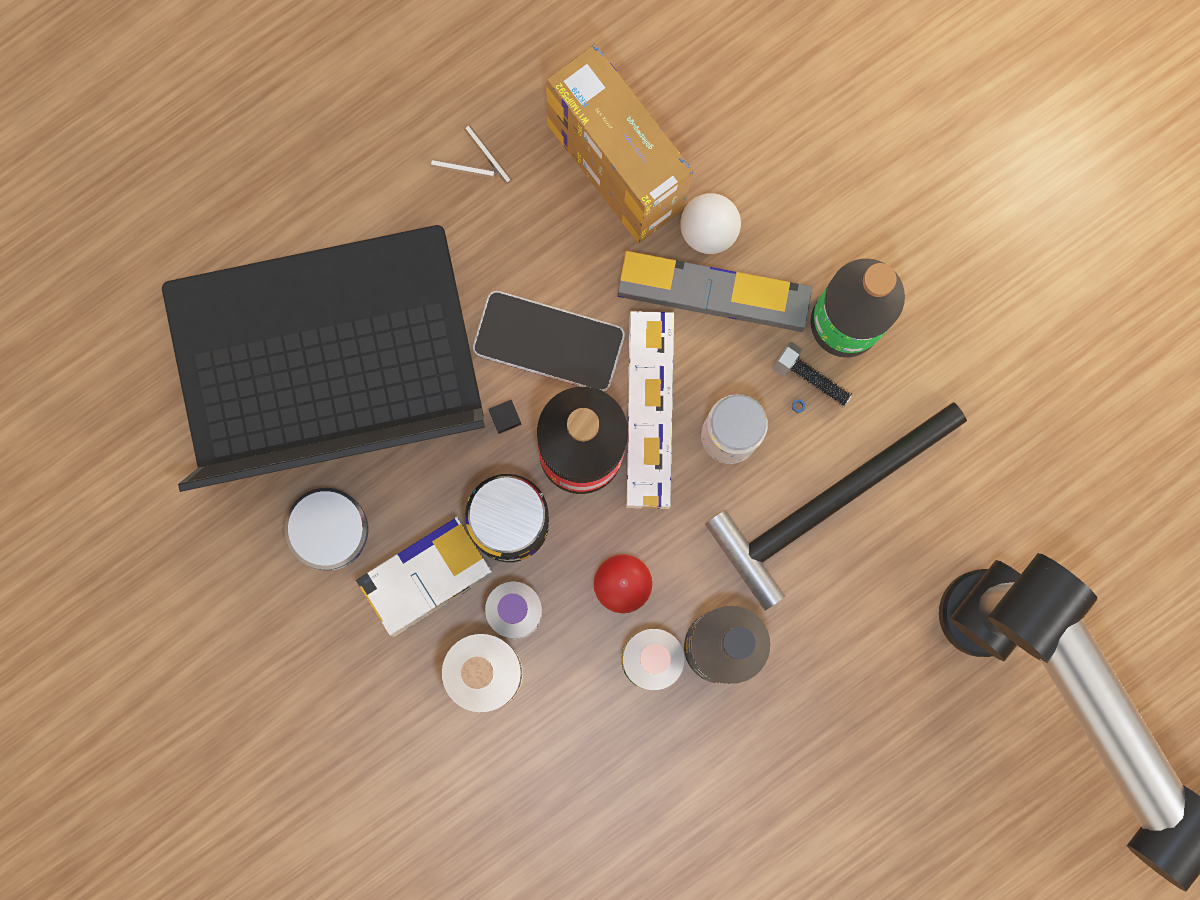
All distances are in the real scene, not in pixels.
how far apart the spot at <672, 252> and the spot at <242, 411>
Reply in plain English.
distance from the spot at <672, 252> to the spot at <242, 411> is roughly 0.48 meters
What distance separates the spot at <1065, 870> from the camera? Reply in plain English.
Looking through the camera, the spot at <1065, 870> is about 2.73 meters away.
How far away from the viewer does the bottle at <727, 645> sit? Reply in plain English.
Looking through the camera, the bottle at <727, 645> is about 2.45 meters away.
